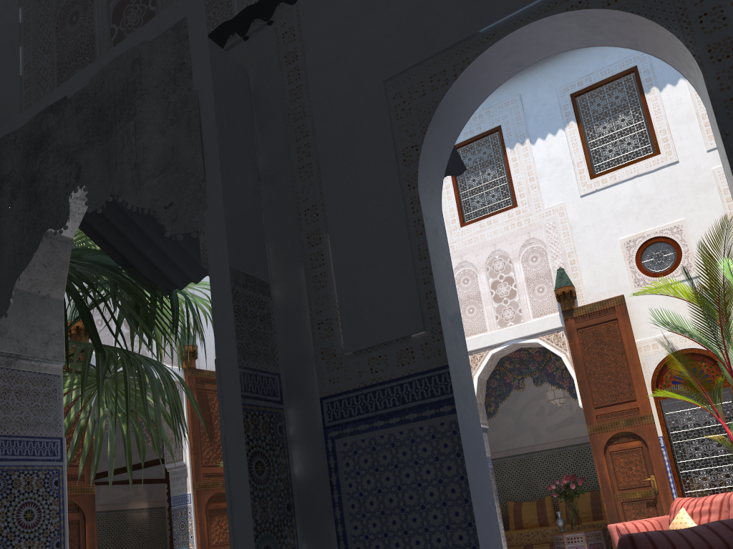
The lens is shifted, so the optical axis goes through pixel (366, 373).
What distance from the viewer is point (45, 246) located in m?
2.47

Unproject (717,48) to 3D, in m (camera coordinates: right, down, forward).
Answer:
(0.79, -0.73, 1.40)

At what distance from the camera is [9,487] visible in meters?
2.22

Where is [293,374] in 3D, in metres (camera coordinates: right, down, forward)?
(-0.22, 0.00, 1.92)

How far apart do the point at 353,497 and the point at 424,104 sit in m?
1.13

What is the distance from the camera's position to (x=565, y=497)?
268 inches

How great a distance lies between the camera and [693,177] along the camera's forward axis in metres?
5.69

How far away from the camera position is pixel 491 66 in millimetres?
1591

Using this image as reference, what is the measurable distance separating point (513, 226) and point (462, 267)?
2.22 ft

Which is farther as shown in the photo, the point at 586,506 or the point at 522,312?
the point at 586,506

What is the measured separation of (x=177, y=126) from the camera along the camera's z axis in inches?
74.1

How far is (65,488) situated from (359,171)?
1628 millimetres

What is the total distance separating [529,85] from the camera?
6.63 metres

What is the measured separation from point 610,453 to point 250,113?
4.72m

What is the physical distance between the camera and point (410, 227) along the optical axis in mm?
1754

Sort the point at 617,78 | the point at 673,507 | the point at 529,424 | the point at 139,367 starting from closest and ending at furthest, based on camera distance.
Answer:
the point at 139,367 < the point at 673,507 < the point at 617,78 < the point at 529,424

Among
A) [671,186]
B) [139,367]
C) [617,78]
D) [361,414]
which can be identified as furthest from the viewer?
[617,78]

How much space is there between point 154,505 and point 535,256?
20.5 feet

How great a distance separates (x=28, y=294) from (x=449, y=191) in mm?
5335

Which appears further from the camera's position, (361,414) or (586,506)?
(586,506)

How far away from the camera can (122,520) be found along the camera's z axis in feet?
27.8

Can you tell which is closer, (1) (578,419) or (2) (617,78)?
(2) (617,78)

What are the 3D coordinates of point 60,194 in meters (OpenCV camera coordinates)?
(-1.05, -0.62, 2.15)
